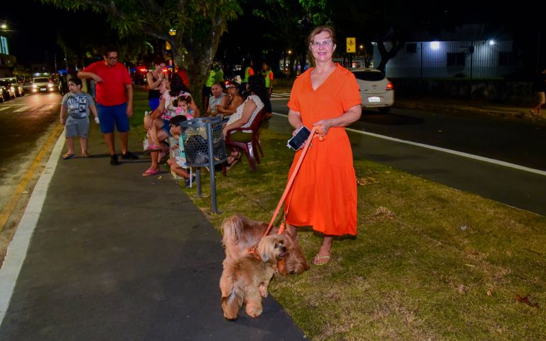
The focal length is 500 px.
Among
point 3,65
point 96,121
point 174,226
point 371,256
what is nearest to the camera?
point 371,256

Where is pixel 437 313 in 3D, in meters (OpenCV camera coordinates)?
(1.17, 1.02, 3.55)

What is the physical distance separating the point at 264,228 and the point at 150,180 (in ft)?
15.1

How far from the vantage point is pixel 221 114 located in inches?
393

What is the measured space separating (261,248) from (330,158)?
3.61 ft

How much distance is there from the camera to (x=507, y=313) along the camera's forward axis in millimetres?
3534

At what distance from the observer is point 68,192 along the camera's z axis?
24.1 feet

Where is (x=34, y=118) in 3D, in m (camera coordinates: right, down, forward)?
(-9.40, -2.04, 19.73)

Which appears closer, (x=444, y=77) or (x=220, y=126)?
(x=220, y=126)

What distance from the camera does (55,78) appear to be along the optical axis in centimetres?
5093

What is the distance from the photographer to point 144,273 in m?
4.47

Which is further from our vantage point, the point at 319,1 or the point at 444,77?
the point at 319,1

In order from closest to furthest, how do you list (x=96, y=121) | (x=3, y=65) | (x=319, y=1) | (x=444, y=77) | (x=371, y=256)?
(x=371, y=256)
(x=96, y=121)
(x=444, y=77)
(x=319, y=1)
(x=3, y=65)

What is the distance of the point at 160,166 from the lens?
8898 mm

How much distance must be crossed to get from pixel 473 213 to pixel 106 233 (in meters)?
4.18

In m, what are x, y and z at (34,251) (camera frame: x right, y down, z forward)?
(-2.41, 0.82, 5.06)

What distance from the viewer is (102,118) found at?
9.16 metres

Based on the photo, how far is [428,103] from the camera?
2014cm

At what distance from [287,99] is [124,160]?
56.5 feet

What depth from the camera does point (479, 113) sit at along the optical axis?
17264 millimetres

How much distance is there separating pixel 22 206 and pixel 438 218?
5531 millimetres

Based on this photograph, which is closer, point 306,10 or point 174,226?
point 174,226

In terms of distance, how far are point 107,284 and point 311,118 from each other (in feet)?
7.30
